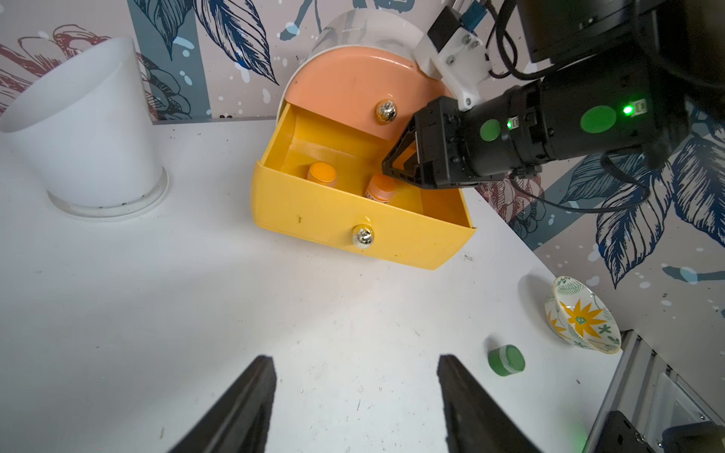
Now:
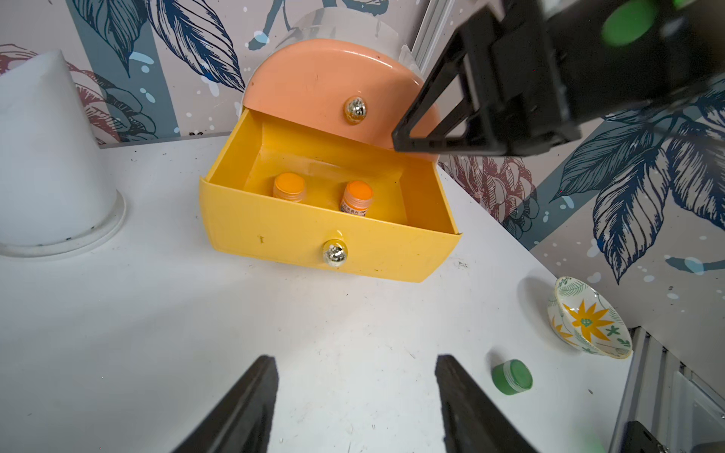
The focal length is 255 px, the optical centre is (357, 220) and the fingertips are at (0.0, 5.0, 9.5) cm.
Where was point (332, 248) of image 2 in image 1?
[362, 231]
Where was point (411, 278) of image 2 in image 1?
[426, 265]
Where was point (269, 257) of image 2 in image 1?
[303, 236]
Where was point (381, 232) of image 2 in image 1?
[405, 221]
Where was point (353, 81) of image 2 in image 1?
[386, 86]
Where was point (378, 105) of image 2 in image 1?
[406, 109]
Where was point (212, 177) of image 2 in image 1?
[266, 162]
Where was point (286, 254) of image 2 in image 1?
[319, 234]
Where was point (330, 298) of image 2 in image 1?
[347, 277]
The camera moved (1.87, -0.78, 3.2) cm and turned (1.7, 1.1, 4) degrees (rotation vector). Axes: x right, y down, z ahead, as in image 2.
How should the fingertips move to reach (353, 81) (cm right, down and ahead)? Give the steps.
In image 1: (386, 86)
Lens distortion: small
Without the rotation = (386, 86) rotated by (-1.7, -1.1, -4) degrees = (372, 94)
Shift in x = 372 − 353 = 19 px
Pixels from centre = 372 − 357 = 15 px
Depth = (focal length × move right − pixels from centre × move ahead) / shift = (255 × 1.87 − 15 × 3.2) / 19 = (476.85 − 48) / 19 = 428.85 / 19 = 22.6 cm
Right of the camera ≈ -0.4 cm
Down from the camera ≈ -11.6 cm
From the fingertips = (right, down, depth) − fingertips = (-0.4, -11.6, 22.6) − (0.0, 5.0, 9.5) = (-0.4, -16.6, 13.1) cm
Would the fingertips close on that exact spot? no
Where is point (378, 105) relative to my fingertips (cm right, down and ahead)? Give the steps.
In image 1: (406, 109)
Lens distortion: small
Without the rotation = (406, 109) rotated by (-1.7, -1.1, -4) degrees = (393, 115)
Shift in x = 393 − 378 = 15 px
Pixels from centre = 393 − 357 = 36 px
Depth = (focal length × move right − pixels from centre × move ahead) / shift = (255 × 1.87 − 36 × 3.2) / 15 = (476.85 − 115.2) / 15 = 361.65 / 15 = 24.1 cm
Right of the camera ≈ 2.0 cm
Down from the camera ≈ -10.2 cm
From the fingertips = (right, down, depth) − fingertips = (2.0, -10.2, 24.1) − (0.0, 5.0, 9.5) = (2.0, -15.2, 14.6) cm
Would the fingertips close on that exact spot? no
